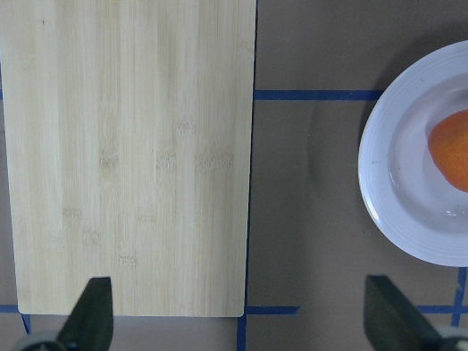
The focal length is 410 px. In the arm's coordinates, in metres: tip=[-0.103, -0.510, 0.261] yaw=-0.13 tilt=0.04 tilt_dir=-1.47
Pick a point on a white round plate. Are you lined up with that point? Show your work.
White round plate: at (435, 221)
Where the gripper would land: (214, 158)
Gap right in the picture ≈ 0.223 m
Gap up in the picture ≈ -0.068 m
Picture right, in the arm's axes = (cos(yaw), sin(yaw)) = (cos(-0.13), sin(-0.13)) = (0.992, -0.130)
Picture up, in the arm's axes = (-sin(yaw), cos(yaw)) = (0.130, 0.992)
Move = gap right × picture right + gap up × picture up = 0.223 × (0.992, -0.130) + (-0.068) × (0.130, 0.992) = (0.212, -0.096) m
Target = tip + move = (-0.103, -0.510) + (0.212, -0.096) = (0.109, -0.606) m
Distance to move = √(0.212² + (-0.096)²) = 0.233 m
Lined up (within 0.02 m)? 0.233 ≥ 0.02, so no
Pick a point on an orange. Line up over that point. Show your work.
Orange: at (456, 140)
Where the gripper would land: (214, 158)
Gap right in the picture ≈ 0.222 m
Gap up in the picture ≈ 0.019 m
Picture right, in the arm's axes = (cos(yaw), sin(yaw)) = (cos(-0.13), sin(-0.13)) = (0.992, -0.130)
Picture up, in the arm's axes = (-sin(yaw), cos(yaw)) = (0.130, 0.992)
Move = gap right × picture right + gap up × picture up = 0.222 × (0.992, -0.130) + 0.019 × (0.130, 0.992) = (0.223, -0.010) m
Target = tip + move = (-0.103, -0.510) + (0.223, -0.010) = (0.120, -0.520) m
Distance to move = √(0.223² + (-0.010)²) = 0.223 m
Lined up before the move (within 0.02 m)? 0.223 ≥ 0.02, so no
